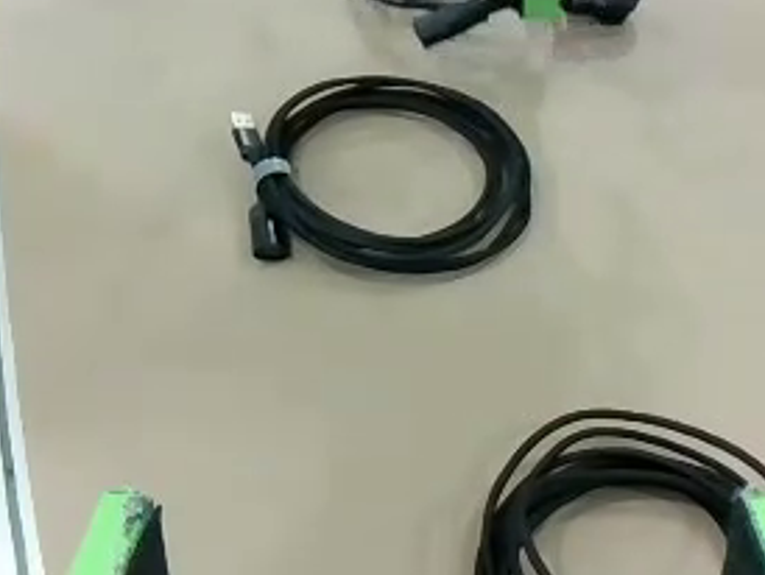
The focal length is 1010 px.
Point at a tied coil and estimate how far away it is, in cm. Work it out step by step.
Position in the image: (501, 193)
Edges: (252, 175), (531, 175)
Span in the image = 531 - 252 = 279 px
Real span ≈ 14.9 cm
Depth = focal length * real span / span in the image = 1010 * 14.9 / 279 = 53.9 cm
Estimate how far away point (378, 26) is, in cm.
65.5
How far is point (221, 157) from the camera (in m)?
0.569
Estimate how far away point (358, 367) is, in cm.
47.4
